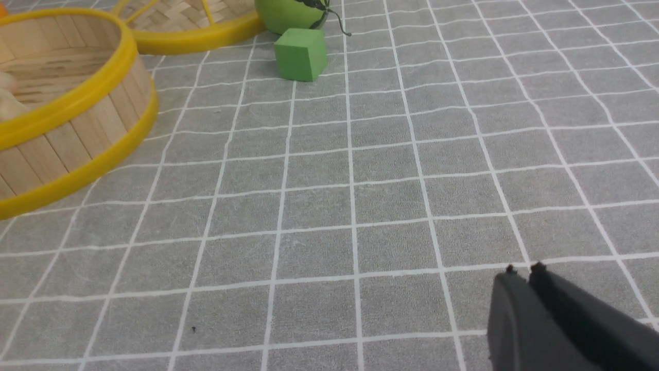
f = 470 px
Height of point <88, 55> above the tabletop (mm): 26
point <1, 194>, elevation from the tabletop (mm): 19
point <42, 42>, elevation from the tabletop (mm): 39
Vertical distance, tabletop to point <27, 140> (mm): 51
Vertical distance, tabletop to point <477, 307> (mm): 0
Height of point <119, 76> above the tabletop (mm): 54
